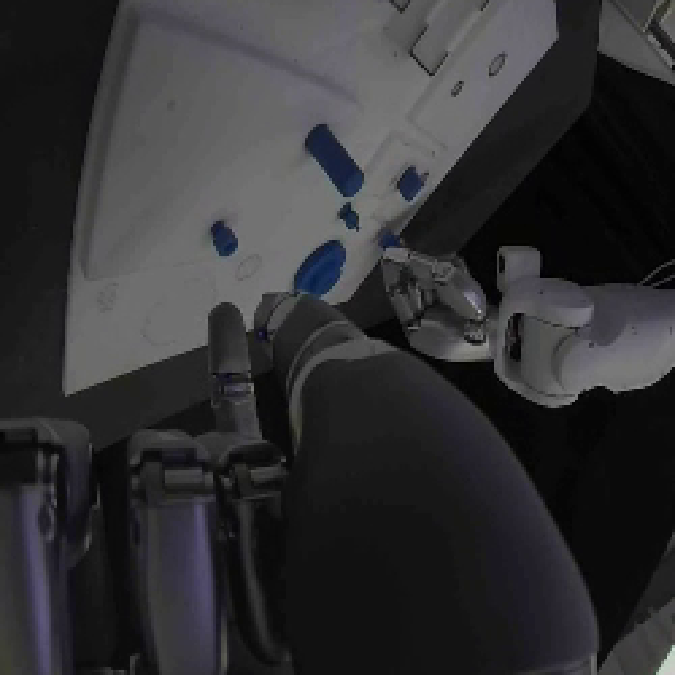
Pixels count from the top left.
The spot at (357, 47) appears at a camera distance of 18.4 centimetres.
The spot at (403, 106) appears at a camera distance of 25.5 centimetres.
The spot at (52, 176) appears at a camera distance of 12.1 centimetres.
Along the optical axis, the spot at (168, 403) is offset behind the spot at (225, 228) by 16.6 centimetres.
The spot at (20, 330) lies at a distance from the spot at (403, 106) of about 27.9 centimetres.
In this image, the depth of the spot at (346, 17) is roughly 16.3 centimetres.
